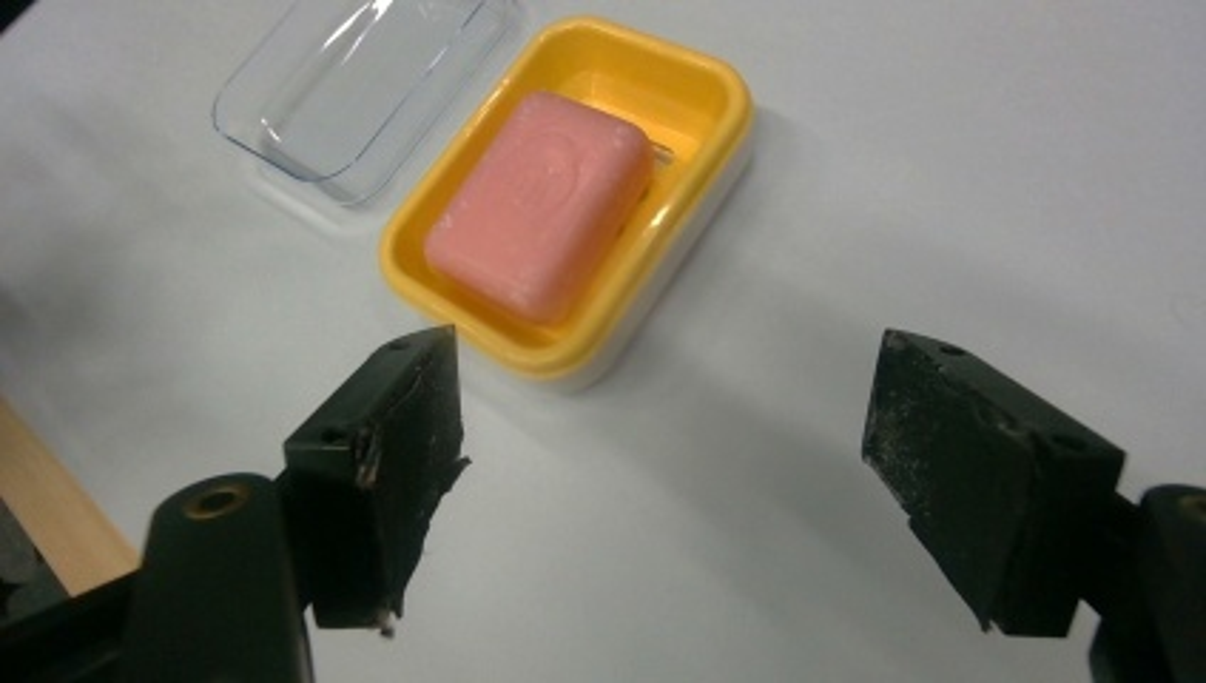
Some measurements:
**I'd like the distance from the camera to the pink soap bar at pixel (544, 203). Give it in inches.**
8.1 in

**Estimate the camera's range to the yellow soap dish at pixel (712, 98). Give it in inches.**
8.7 in

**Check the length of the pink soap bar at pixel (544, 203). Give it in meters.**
0.081 m

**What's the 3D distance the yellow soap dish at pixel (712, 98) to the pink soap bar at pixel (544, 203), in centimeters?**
7.3 cm

